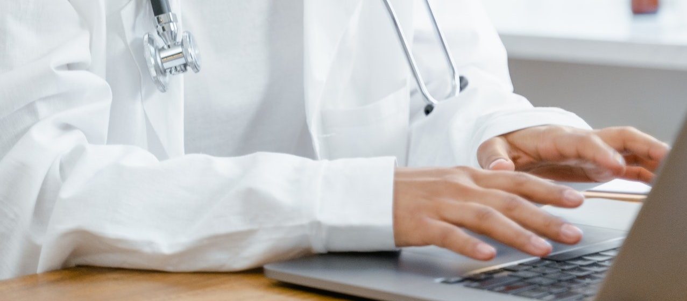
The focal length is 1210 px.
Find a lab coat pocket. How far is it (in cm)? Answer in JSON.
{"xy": [367, 129], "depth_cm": 138.5}
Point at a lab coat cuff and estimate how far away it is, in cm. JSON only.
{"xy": [522, 122], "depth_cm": 114.2}
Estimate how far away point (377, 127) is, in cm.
138.0
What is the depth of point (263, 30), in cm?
142.1
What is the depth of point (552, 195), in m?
0.871
